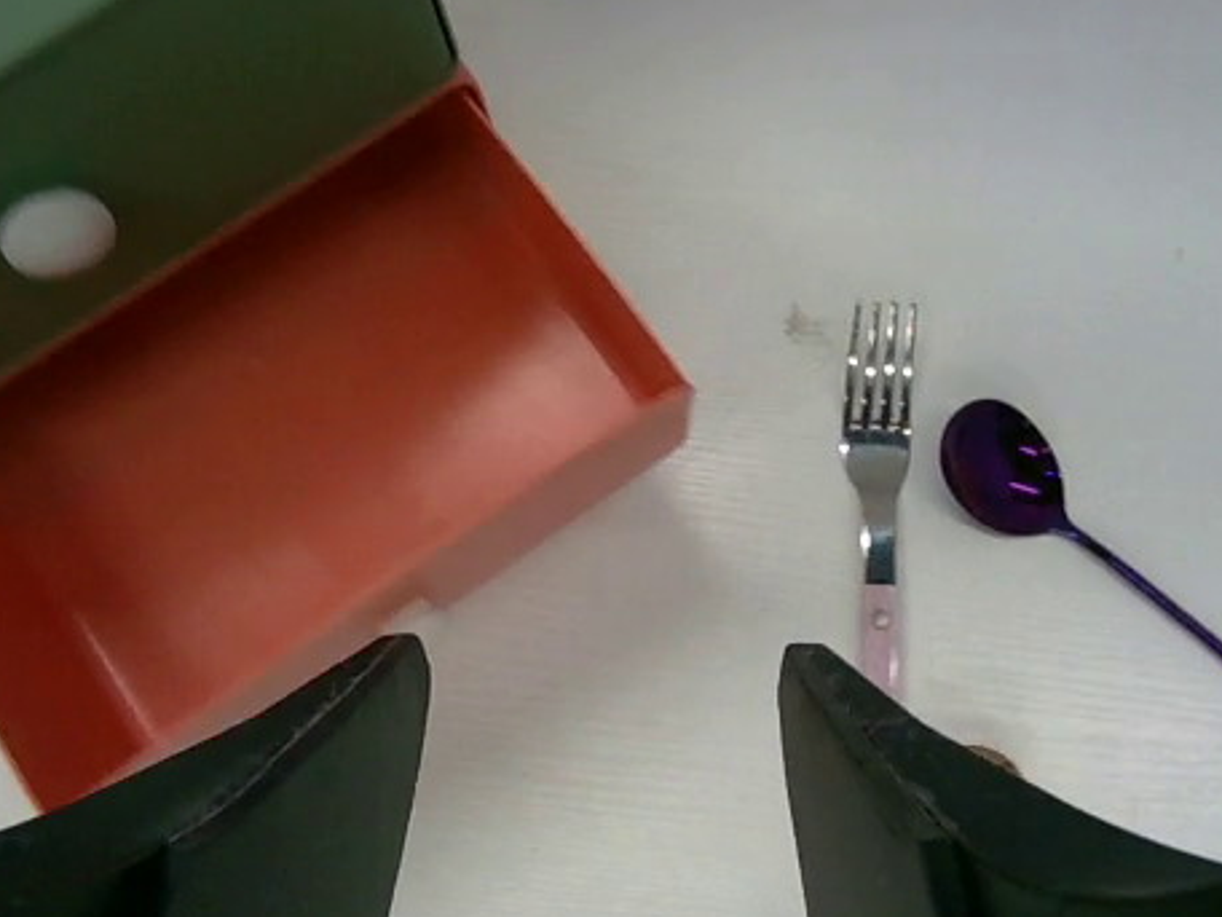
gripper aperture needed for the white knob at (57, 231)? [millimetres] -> 21 mm.
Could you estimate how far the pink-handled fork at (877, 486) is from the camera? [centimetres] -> 37.2 cm.
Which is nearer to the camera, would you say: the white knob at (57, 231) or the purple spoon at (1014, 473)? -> The white knob.
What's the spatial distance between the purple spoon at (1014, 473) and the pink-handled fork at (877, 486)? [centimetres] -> 4.6 cm.
